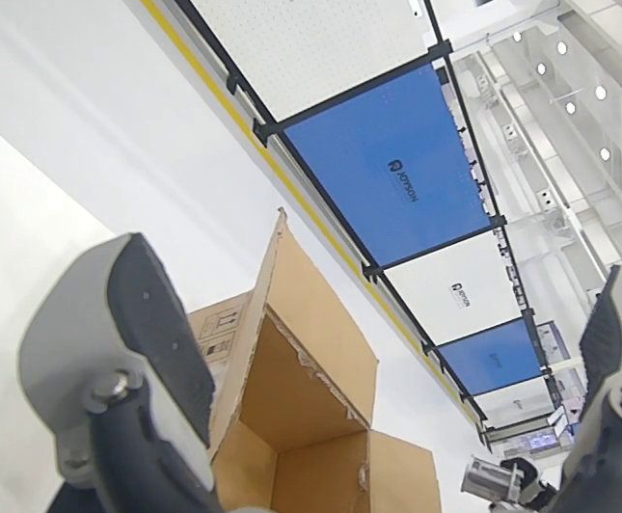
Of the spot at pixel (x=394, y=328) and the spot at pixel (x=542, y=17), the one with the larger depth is the spot at pixel (x=542, y=17).
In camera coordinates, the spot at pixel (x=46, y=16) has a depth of 1.5 meters.
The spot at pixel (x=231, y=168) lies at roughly 2.3 meters from the camera.
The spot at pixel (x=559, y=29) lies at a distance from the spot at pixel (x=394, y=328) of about 5.7 meters.
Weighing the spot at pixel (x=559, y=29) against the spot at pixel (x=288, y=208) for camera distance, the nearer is the spot at pixel (x=288, y=208).
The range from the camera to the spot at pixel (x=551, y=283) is 6.5 meters.
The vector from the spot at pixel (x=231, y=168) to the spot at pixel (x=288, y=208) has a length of 0.5 meters.
